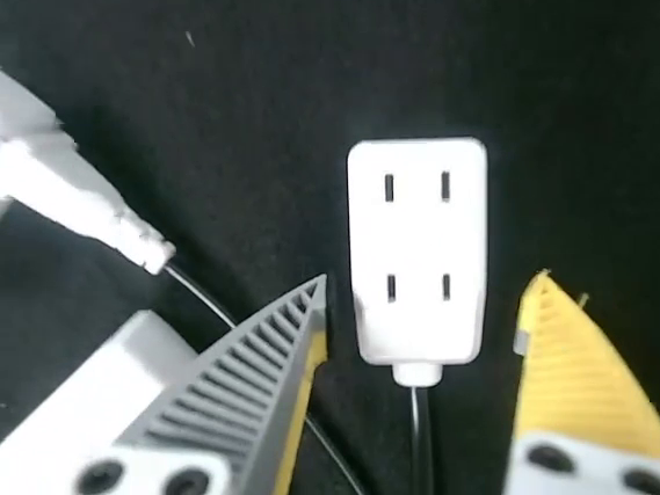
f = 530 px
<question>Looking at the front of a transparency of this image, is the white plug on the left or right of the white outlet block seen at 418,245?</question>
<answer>Left.</answer>
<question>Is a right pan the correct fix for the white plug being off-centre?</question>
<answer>No.</answer>
